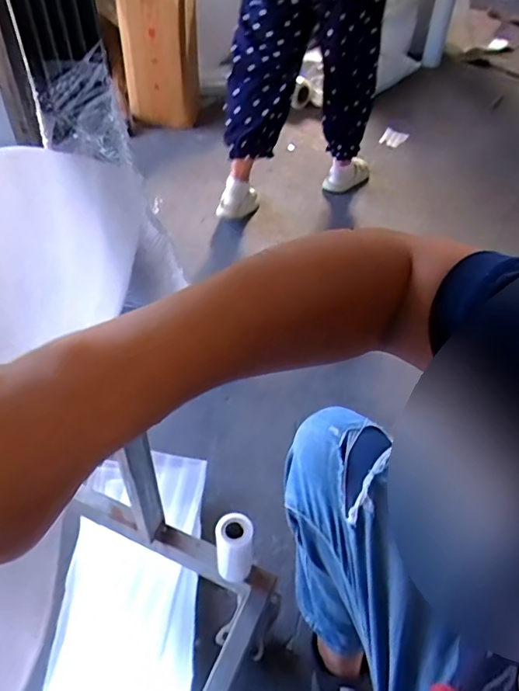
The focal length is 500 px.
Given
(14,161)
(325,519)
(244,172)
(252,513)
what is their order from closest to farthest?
(14,161)
(325,519)
(252,513)
(244,172)

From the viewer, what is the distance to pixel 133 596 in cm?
78.5

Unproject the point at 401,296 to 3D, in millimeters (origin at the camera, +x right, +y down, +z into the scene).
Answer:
(76, -26, 270)

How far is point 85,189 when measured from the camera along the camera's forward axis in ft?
0.93

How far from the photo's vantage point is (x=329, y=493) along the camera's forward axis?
503mm

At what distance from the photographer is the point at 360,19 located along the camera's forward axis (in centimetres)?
130.7

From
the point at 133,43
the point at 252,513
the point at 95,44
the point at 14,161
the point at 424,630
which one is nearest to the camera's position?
the point at 14,161

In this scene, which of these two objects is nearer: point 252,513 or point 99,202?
point 99,202

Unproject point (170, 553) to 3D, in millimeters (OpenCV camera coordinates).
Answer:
(-131, 307, 745)

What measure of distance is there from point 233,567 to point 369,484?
309 millimetres

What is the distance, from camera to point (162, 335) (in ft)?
0.66

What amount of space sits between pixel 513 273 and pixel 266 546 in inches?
29.79

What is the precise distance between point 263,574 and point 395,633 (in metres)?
0.28

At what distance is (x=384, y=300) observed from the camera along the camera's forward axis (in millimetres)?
270

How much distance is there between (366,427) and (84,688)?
1.895ft

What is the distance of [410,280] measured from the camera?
10.67 inches

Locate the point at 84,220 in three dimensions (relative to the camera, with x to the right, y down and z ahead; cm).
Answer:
(-9.7, -6.9, 27.9)

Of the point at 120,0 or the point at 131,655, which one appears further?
the point at 120,0

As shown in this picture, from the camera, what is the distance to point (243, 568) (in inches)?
27.40

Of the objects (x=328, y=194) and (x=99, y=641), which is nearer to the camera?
(x=99, y=641)

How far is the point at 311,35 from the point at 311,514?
1356mm

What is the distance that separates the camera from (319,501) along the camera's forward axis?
513 millimetres

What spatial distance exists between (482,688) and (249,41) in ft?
5.27
